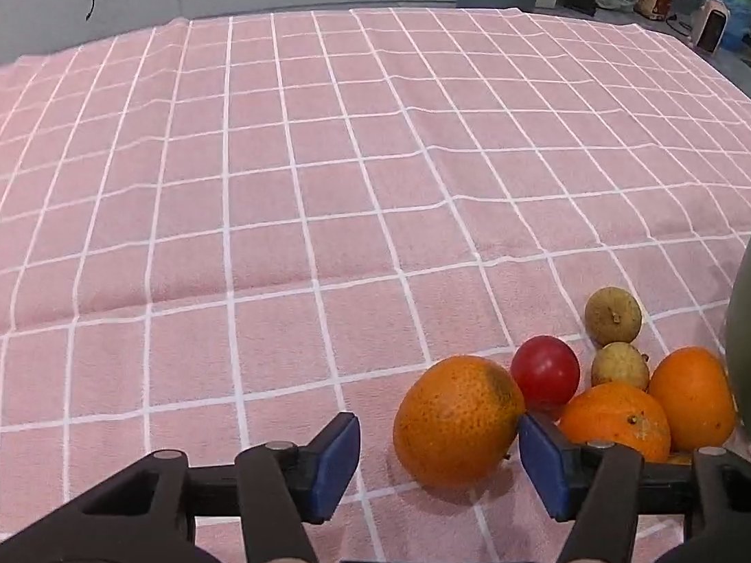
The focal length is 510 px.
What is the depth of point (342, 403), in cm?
19.1
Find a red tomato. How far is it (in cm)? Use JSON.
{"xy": [545, 368], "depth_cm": 19.1}
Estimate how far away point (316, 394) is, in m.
0.191
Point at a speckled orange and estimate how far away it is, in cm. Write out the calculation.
Position in the image: (457, 417)
Opposite edges: (426, 485), (486, 359)
Size in the image = sqrt((486 - 426)^2 + (485 - 359)^2) = 140 px
Physical size ≈ 4.5 cm
Distance from the camera = focal length * physical size / size in the image = 510 * 4.5 / 140 = 16.4 cm
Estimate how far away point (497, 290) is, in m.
0.237
